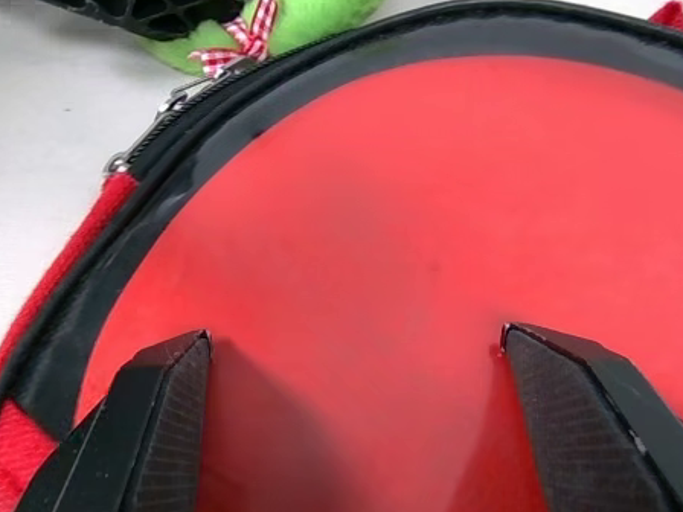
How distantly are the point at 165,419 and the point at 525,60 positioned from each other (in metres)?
0.119

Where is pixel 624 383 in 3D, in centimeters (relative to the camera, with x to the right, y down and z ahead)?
(3.4, 1.5, 7.4)

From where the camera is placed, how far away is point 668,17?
6.36 inches

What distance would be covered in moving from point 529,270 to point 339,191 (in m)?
0.040

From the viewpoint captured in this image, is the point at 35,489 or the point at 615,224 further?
the point at 615,224

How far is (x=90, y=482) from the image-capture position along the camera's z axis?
6.0 centimetres

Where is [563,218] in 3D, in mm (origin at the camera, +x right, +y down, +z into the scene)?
(44, -7, 123)

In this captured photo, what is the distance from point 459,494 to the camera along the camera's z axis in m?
0.093

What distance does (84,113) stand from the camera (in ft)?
0.525

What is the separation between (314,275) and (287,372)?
21 millimetres

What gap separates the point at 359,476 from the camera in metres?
0.094

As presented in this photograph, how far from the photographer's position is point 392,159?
0.424 feet

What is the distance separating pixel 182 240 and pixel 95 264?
0.017 m

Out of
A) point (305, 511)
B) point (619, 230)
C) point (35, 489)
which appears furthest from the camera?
point (619, 230)

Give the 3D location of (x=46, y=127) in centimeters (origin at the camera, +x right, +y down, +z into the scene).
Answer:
(-7.8, -3.4, 15.6)

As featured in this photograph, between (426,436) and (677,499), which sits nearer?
(677,499)

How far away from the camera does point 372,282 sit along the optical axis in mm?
114

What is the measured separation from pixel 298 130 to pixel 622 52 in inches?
3.20

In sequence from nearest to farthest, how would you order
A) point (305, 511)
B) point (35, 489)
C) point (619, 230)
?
point (35, 489)
point (305, 511)
point (619, 230)

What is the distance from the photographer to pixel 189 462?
81 millimetres

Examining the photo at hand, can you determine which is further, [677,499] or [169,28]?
[169,28]

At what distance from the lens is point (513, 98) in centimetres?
14.0

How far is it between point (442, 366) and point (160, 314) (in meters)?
0.051
